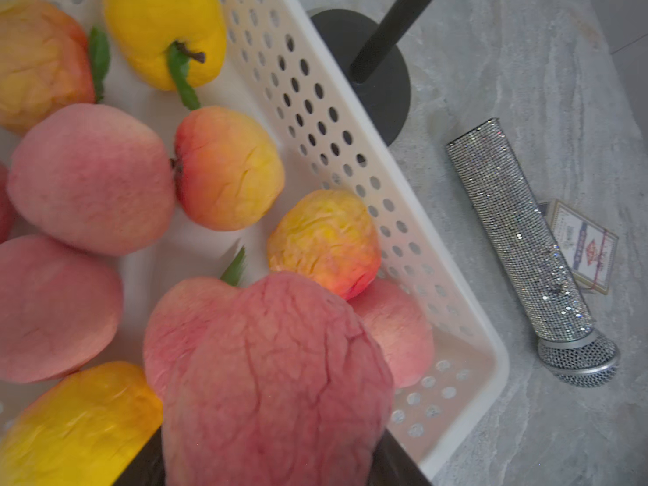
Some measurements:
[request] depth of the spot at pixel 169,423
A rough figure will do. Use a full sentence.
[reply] The z-distance from the camera to the spot at pixel 169,423 is 59 millimetres.
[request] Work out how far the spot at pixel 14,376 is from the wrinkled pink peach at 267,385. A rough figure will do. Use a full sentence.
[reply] The real-world distance between the spot at pixel 14,376 and the wrinkled pink peach at 267,385 is approximately 135 millimetres.
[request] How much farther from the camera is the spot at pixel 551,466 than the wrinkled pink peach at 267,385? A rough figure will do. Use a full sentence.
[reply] Subtracting the depth of the wrinkled pink peach at 267,385 from that of the spot at pixel 551,466 gives 248 millimetres.
